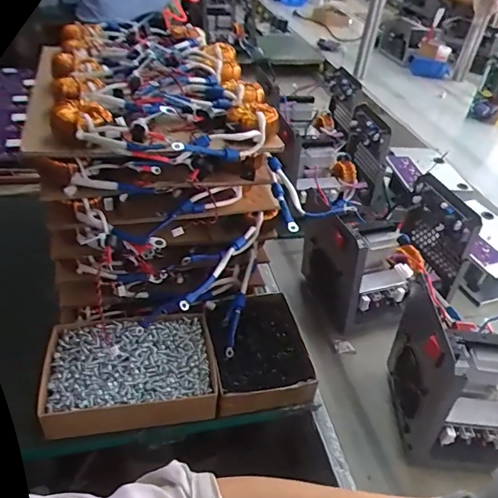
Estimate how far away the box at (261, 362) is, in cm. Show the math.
Edges: (251, 295), (269, 409)
True span ≈ 16.5 cm
Span in the image = √((269 − 251)² + (409 − 295)²) = 115 px
Focal length ≈ 450 px
Depth = focal length × true span ÷ span in the image = 450 × 16.5 ÷ 115 = 64.6 cm
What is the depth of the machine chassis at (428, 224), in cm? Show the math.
Edges: (308, 287), (480, 218)
True span ≈ 30.1 cm
Span in the image = √((480 − 308)² + (287 − 218)²) = 185 px
Depth = focal length × true span ÷ span in the image = 450 × 30.1 ÷ 185 = 73.2 cm
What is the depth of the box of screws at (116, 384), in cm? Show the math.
Edges: (39, 385), (216, 362)
True span ≈ 23.6 cm
Span in the image = √((216 − 39)² + (385 − 362)²) = 178 px
Depth = focal length × true span ÷ span in the image = 450 × 23.6 ÷ 178 = 59.7 cm
